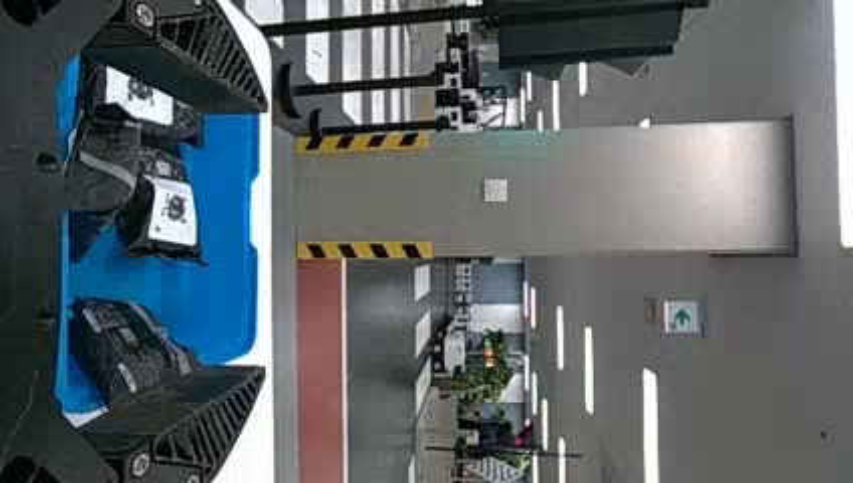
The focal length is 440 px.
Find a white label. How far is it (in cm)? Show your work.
Location: (169, 228)
Opposite edges: (171, 181), (173, 241)
Apparent span = √((173 − 171)² + (241 − 181)²) = 60 px
True span ≈ 5.9 cm
Distance = focal length × true span / apparent span = 440 × 5.9 / 60 = 43.3 cm
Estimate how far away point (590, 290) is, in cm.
580.0
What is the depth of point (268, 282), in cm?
68.5
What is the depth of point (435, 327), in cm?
750.9
